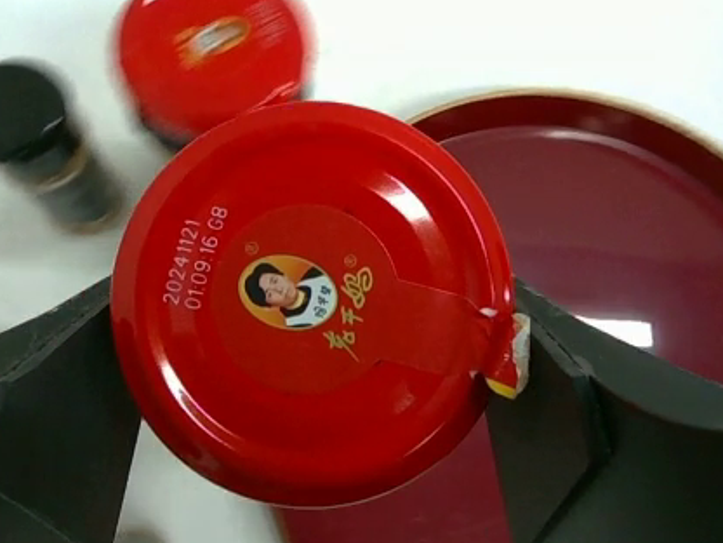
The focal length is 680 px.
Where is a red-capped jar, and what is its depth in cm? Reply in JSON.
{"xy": [212, 35], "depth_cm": 22.5}
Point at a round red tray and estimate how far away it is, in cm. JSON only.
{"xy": [633, 223], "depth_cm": 36.1}
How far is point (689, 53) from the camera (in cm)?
40.3
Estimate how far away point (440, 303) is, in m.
0.11
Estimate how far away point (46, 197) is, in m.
0.28
